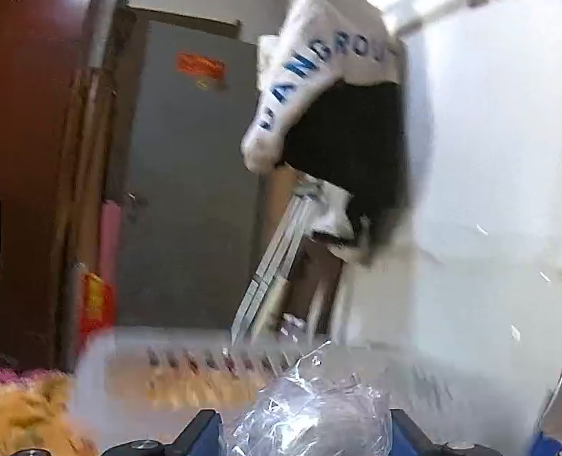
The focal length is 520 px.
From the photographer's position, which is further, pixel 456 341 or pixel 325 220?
pixel 325 220

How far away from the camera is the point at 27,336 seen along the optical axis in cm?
217.1

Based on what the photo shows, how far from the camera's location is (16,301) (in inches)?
84.79

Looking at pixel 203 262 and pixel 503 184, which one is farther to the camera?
pixel 203 262

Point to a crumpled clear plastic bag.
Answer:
(301, 447)

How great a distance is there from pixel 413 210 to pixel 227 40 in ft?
6.010

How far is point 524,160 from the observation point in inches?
39.80

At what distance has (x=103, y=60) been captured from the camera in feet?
8.948

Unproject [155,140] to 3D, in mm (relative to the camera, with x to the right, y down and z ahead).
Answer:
(-665, -479, 2667)

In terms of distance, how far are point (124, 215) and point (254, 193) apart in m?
0.729

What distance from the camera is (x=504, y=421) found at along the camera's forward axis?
37.27 inches

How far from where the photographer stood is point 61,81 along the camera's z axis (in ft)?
7.235

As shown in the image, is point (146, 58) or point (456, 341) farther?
point (146, 58)

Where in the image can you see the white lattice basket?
(177, 375)

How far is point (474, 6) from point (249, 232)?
1890 mm

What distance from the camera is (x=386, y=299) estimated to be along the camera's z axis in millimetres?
1489

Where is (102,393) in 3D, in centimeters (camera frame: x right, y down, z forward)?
(-10.4, 9.3, 27.3)

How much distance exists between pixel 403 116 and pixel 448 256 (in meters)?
0.498

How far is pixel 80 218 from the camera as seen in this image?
253.7cm
